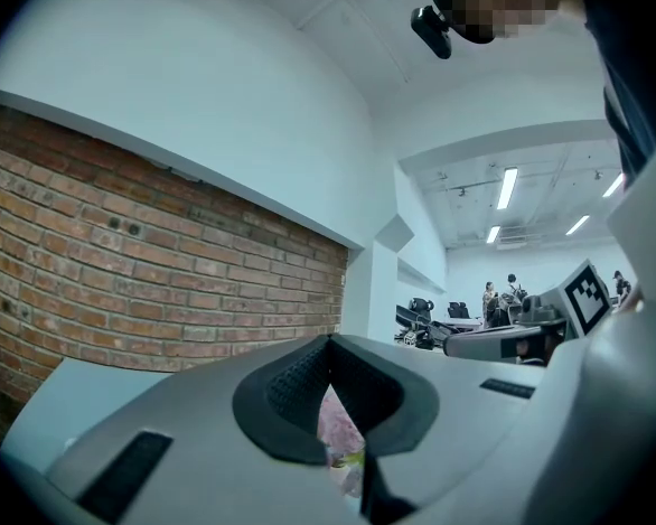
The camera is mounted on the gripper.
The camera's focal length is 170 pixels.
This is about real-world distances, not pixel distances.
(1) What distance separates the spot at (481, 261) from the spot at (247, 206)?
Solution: 5.713 meters.
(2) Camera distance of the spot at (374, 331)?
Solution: 0.973 meters.
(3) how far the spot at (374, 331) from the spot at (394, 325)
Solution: 0.301 meters.
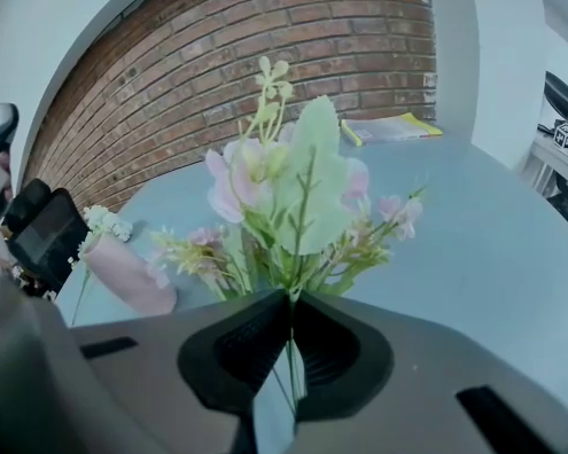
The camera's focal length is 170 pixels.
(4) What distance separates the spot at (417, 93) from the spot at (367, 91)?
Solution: 0.186 meters.
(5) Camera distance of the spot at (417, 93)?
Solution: 0.387 meters.
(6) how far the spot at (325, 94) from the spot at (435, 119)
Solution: 0.426 meters.
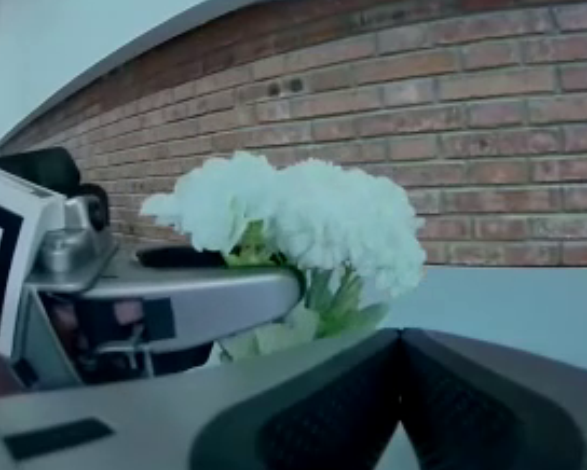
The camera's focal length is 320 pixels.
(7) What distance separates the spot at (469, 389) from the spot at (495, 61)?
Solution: 0.623 meters.
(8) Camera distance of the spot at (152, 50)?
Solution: 1.069 meters.
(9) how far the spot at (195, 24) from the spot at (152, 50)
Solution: 0.332 meters.
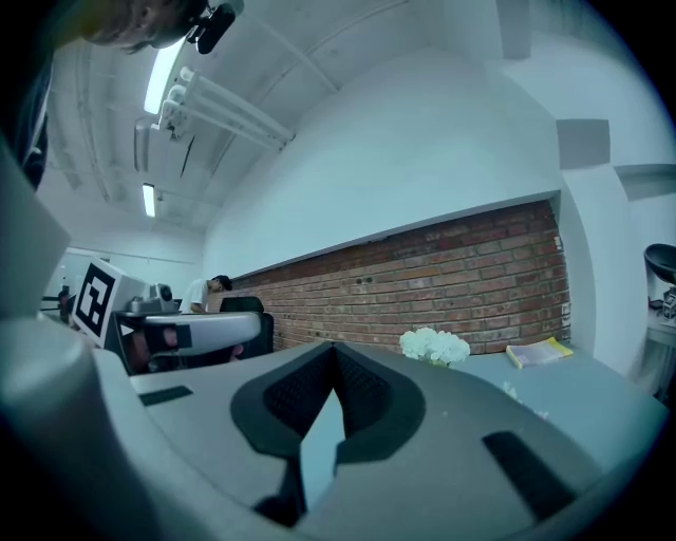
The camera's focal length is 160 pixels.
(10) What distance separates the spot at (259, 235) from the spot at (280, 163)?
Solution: 0.829 meters.
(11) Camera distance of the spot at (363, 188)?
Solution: 0.870 meters.
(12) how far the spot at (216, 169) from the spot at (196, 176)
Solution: 0.587 meters.
